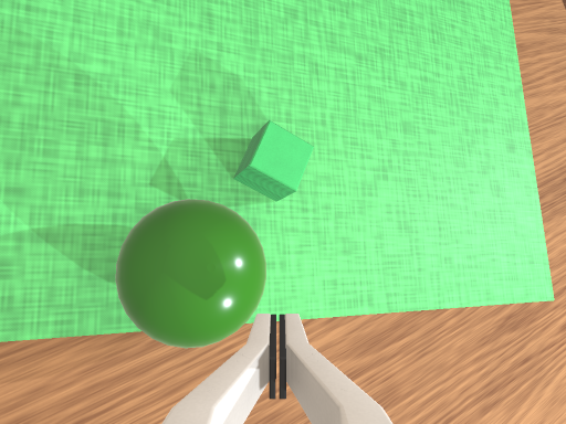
Is the distance from the camera to the ball near (x=190, y=273) smaller than the distance from the camera to the cube near (x=274, y=161)? Yes or no? -> yes
From where this photo was taken, how far away is the point at (x=181, y=149) (cm)? Spell it out. -> twenty-three centimetres
Need depth of the point at (x=507, y=268) from the camera. Give it in cm. Spell it out. -> thirty-two centimetres
Determine whether the point at (x=125, y=388) is positioned at a distance of less than 30 centimetres from the camera. Yes or no? -> yes
the depth at the point at (x=492, y=330) (cm)? Spell it out. -> thirty centimetres
Work out how far the point at (x=113, y=422) is from the camera's viewpoint. Give it in cm. Spell it out. -> nineteen centimetres
Is the point at (x=154, y=49) less than 14 centimetres out from the lens? Yes or no? -> no
What's the camera's distance to the point at (x=146, y=311) (cm)? Spell it out. -> sixteen centimetres
